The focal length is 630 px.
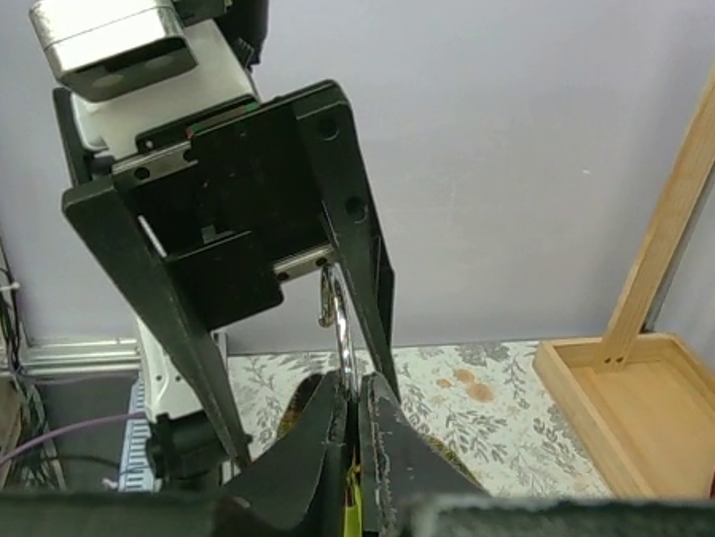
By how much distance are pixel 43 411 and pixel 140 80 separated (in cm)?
80.1

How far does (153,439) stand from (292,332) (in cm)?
37.8

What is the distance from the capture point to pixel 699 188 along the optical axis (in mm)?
800

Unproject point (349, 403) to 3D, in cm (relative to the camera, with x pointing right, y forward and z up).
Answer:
(-0.2, 12.1, -2.7)

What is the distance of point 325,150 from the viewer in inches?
9.25

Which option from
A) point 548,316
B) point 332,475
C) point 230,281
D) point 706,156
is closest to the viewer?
point 332,475

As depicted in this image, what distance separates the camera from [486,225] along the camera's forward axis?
0.953m

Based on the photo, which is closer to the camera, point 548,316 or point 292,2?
point 292,2

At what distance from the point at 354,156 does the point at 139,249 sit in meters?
0.087

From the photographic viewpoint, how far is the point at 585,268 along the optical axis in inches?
40.84

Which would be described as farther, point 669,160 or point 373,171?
point 669,160

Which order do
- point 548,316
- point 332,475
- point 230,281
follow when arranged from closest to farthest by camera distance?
1. point 332,475
2. point 230,281
3. point 548,316

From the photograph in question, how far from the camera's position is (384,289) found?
0.926 feet

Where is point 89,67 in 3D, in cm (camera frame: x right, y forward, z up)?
(-8.2, 19.4, 6.2)

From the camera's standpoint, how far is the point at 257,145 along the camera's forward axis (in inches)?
9.48

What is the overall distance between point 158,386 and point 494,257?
58.1 cm

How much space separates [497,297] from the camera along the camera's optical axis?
103.3 centimetres

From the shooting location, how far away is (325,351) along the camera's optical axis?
96.1 cm

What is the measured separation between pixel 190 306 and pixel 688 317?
0.973 meters

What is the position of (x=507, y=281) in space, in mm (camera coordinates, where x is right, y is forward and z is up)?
(244, 1018, -21)

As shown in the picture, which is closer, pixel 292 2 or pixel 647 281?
pixel 292 2

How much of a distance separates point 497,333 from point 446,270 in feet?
0.586

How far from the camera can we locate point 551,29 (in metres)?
0.813
